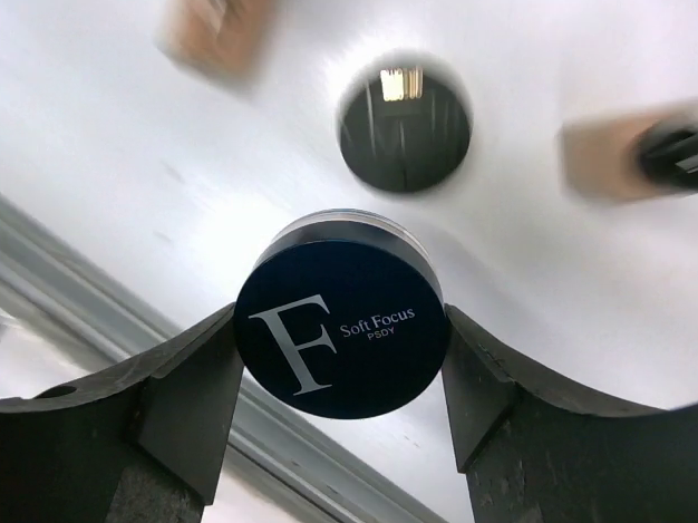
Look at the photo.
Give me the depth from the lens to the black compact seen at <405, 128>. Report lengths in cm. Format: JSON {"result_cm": 19.0}
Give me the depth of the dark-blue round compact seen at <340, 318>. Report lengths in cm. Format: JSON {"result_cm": 12.3}
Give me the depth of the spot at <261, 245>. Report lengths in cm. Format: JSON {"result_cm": 24.6}
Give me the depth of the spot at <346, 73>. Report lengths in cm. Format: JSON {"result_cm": 21.3}
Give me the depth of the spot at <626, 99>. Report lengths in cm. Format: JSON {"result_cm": 19.7}
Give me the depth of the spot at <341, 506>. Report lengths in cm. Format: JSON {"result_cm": 29.8}
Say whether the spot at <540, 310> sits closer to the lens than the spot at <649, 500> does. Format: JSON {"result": false}
